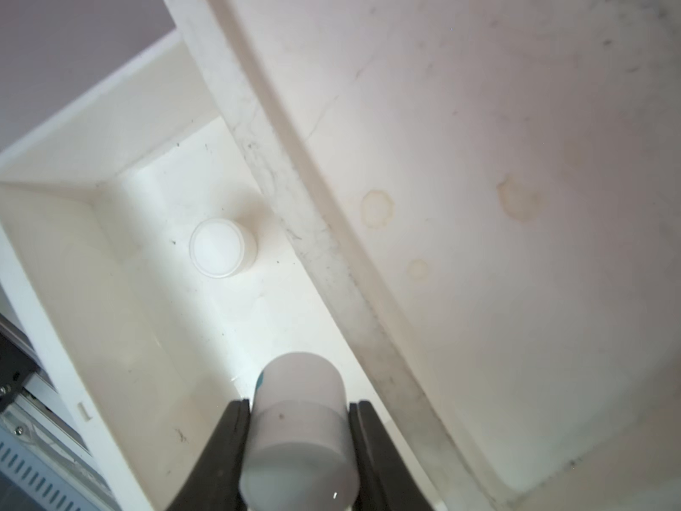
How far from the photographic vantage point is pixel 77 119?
0.426 ft

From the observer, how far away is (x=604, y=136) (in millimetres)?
132

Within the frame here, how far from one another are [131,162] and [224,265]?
0.304 ft

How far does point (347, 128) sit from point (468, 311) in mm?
86

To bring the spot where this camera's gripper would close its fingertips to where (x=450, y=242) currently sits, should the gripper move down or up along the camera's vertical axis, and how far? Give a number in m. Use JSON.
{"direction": "up", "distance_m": 0.056}

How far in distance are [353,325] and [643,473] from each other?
113mm

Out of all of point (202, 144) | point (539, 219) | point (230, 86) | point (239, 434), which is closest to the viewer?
point (239, 434)

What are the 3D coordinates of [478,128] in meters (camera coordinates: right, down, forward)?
(0.055, -0.049, 0.126)

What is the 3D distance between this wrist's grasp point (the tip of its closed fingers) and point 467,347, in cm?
7.1

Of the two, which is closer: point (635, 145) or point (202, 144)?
point (635, 145)

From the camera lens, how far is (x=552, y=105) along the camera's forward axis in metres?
0.130

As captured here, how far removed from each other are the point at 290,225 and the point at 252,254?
80 millimetres

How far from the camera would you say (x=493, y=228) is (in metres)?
0.126

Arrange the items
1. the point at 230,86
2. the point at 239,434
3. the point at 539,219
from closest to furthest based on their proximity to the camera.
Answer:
the point at 239,434, the point at 230,86, the point at 539,219

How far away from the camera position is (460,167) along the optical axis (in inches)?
4.91

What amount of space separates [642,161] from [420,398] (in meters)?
0.129

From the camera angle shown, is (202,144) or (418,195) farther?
(202,144)

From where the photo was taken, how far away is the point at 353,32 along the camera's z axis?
0.393 feet

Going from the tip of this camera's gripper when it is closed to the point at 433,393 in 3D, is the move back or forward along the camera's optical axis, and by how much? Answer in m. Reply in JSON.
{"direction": "forward", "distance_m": 0.023}

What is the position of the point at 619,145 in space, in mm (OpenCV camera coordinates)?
(113, -42, 133)

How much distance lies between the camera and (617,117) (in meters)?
0.133

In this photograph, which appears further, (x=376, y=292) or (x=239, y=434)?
(x=376, y=292)

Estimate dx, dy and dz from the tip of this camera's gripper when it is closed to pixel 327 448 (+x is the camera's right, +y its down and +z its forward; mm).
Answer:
(8, -8, -26)

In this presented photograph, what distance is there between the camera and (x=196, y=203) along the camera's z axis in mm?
187

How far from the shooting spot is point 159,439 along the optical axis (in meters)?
0.146

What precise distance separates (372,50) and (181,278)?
169 mm

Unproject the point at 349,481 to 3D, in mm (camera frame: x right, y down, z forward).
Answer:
(2, 51, 71)
